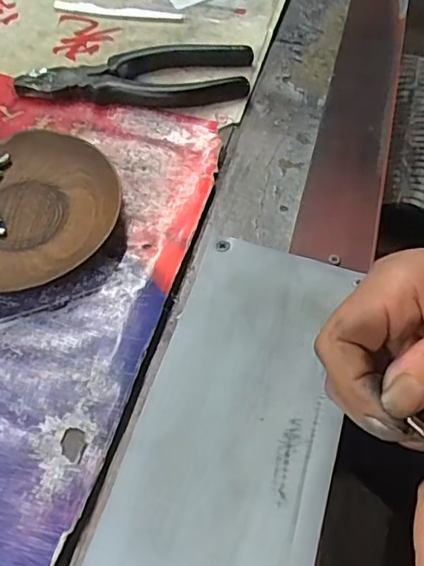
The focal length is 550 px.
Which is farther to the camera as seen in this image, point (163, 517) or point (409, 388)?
point (163, 517)

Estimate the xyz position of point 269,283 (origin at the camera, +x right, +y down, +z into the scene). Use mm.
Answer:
(32, 0, 306)

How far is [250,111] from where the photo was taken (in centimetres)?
38.7

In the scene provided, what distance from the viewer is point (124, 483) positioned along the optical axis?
0.831ft

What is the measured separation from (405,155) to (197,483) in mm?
952

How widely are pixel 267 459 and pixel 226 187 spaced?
17.3cm

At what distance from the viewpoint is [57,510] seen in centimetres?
25.2

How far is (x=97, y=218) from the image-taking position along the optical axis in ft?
1.06

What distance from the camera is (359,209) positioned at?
0.34 meters

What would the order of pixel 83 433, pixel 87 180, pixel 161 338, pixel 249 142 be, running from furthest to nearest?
1. pixel 249 142
2. pixel 87 180
3. pixel 161 338
4. pixel 83 433

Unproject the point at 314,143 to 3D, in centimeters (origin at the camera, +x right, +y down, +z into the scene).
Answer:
(7.0, -9.5, 37.0)

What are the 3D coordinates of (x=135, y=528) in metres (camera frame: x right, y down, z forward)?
(-0.032, 0.105, 0.244)

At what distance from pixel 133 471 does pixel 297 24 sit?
14.26 inches

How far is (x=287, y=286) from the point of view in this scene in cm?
30.5

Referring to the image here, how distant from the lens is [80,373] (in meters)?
0.29

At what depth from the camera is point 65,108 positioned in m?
0.38

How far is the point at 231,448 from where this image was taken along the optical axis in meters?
0.26

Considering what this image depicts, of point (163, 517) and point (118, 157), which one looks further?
point (118, 157)

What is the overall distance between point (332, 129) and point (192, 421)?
22.5 centimetres

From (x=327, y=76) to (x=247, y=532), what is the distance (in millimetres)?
317

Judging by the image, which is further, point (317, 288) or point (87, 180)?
point (87, 180)

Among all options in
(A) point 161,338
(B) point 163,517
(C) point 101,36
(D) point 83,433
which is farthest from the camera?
(C) point 101,36

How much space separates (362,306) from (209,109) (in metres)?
0.22
